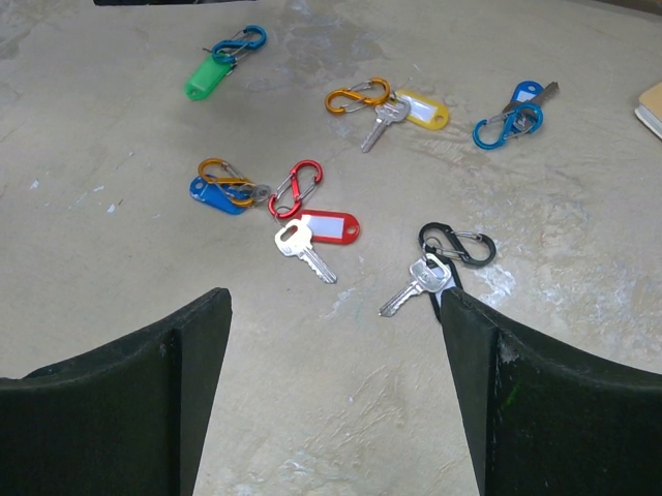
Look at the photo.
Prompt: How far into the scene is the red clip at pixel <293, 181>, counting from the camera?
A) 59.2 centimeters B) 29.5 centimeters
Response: B)

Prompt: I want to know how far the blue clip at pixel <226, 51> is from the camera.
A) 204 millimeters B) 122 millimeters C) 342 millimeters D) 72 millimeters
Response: C)

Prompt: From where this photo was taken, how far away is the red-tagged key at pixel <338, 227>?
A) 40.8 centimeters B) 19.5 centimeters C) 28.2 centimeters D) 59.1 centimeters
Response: C)

